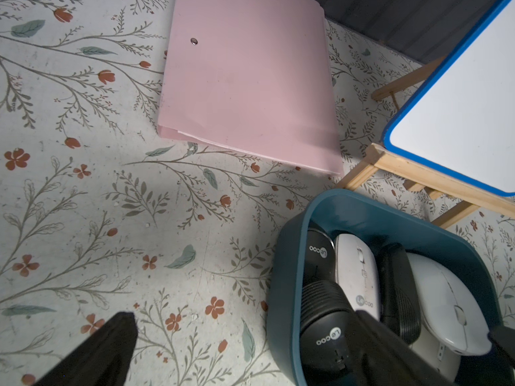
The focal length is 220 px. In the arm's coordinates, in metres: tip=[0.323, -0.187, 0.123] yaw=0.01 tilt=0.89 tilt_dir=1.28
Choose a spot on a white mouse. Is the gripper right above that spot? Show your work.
White mouse: pixel (450, 309)
Where the gripper would land: (192, 304)
Offset right in the image ≈ 0.224 m
Offset up in the image ≈ -0.005 m
Image right, in the arm's axes = (cos(yaw), sin(yaw)) = (cos(0.01), sin(0.01)) = (1.000, 0.010)
Image up, in the arm's axes = (-sin(yaw), cos(yaw)) = (-0.010, 1.000)
Move = offset right * image right + offset up * image up = 0.224 * (1.000, 0.010) + (-0.005) * (-0.010, 1.000) = (0.224, -0.003) m
Goal = tip + move = (0.323, -0.187) + (0.224, -0.003) = (0.547, -0.190) m
Distance to move = sqrt(0.224^2 + (-0.003)^2) = 0.224 m
Lined up (within 0.02 m)? 0.224 >= 0.02, so no
